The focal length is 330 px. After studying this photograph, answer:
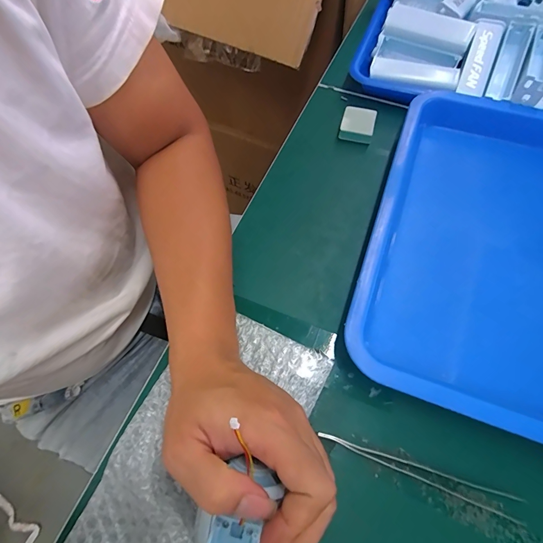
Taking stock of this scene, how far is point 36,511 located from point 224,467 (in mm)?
1054

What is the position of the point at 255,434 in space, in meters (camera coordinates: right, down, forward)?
(-0.008, 0.085, 0.172)

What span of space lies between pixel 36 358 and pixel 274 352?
0.196 meters

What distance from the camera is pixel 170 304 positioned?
25.1cm

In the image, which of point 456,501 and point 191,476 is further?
point 456,501

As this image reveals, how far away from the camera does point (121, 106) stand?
248mm

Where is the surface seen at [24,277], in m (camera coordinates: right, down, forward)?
(-0.169, 0.004, 0.225)

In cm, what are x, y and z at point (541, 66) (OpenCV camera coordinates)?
(32.0, -24.2, 38.8)

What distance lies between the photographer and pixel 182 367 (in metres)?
0.221

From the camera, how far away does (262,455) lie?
0.170 metres

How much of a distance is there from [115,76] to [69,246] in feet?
0.417

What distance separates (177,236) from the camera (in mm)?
266

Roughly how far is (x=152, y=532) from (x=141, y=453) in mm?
48

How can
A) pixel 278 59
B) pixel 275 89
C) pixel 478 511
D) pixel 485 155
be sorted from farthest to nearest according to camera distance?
pixel 275 89 → pixel 278 59 → pixel 485 155 → pixel 478 511

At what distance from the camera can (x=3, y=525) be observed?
2.665ft

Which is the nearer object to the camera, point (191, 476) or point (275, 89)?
point (191, 476)

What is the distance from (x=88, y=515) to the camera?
0.230 meters

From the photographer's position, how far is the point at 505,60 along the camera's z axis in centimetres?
39.7

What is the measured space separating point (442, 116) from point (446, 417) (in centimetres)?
32.0

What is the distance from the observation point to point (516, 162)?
375 millimetres

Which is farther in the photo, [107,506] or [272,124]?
[272,124]

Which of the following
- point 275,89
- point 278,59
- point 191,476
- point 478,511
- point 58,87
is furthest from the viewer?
point 275,89

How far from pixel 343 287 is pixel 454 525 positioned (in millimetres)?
186
